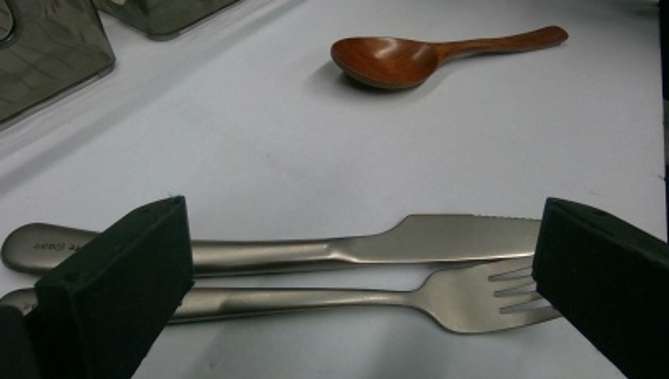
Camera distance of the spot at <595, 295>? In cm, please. It's roughly 6.8cm from the lens.
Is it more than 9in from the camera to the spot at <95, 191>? no
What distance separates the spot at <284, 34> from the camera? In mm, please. 219mm.
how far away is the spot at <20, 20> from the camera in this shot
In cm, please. Around 13.6cm.
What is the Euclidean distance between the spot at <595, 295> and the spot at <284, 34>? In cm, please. About 20.6cm apart.
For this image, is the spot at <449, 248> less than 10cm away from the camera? no
